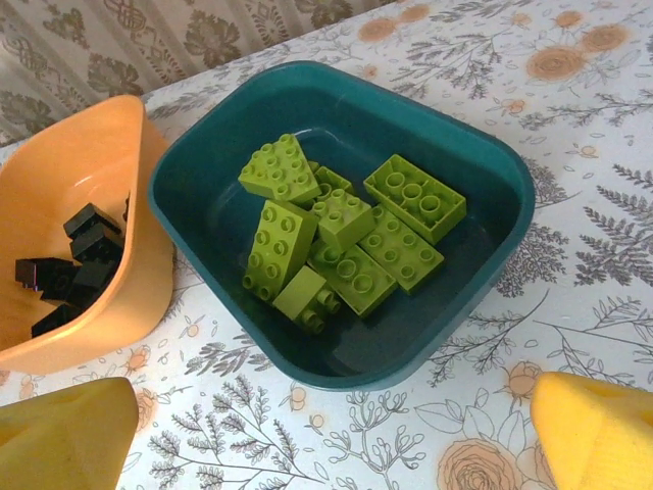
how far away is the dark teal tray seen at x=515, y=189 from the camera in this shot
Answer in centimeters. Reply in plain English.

The dark teal tray seen at x=515, y=189 sits 20.2 centimetres from the camera.

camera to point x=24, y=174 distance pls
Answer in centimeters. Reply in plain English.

From where the picture was taken, point x=24, y=174 is about 38.8 centimetres away.

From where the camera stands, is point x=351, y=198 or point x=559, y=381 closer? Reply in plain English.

When point x=351, y=198 and point x=559, y=381 are compared by distance to the camera, the closer is point x=559, y=381.

